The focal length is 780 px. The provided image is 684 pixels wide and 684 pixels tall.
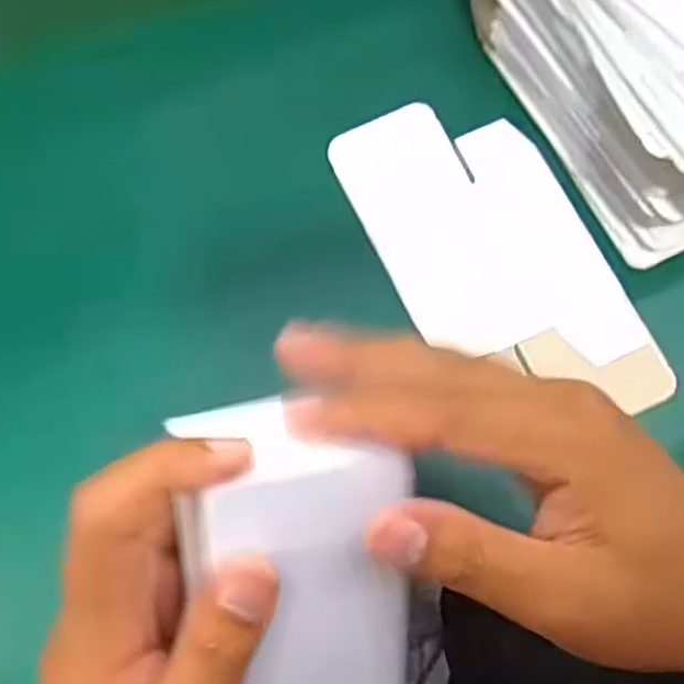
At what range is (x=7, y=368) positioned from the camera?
415 millimetres

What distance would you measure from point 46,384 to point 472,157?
0.262m

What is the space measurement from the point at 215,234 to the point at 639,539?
31.0cm

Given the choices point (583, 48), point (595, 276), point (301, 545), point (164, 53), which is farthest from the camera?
point (164, 53)

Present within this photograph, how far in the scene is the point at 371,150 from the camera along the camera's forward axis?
420 millimetres

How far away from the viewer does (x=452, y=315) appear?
39.7 centimetres

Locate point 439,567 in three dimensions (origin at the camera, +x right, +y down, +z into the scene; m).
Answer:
(0.027, 0.062, 0.215)

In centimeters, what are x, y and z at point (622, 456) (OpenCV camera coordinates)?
(8.0, 3.3, 22.2)

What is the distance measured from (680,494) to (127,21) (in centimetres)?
38.3

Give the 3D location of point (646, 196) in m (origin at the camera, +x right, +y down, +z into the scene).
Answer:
(0.143, -0.068, 0.368)

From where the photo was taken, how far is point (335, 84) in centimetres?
46.0

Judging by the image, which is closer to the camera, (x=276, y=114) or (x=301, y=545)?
(x=301, y=545)

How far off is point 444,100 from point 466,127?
0.025 m

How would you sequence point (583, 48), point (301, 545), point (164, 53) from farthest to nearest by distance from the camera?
1. point (164, 53)
2. point (583, 48)
3. point (301, 545)

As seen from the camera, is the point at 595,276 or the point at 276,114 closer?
the point at 595,276

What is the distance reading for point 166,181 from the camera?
0.451 m

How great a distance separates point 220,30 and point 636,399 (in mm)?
310

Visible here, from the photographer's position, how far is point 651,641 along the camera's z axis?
0.222m

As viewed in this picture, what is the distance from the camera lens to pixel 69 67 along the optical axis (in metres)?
0.432

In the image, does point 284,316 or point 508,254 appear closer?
point 508,254

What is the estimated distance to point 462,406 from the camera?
0.735 ft

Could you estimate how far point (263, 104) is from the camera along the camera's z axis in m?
0.462

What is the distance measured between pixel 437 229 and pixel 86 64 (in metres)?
0.217
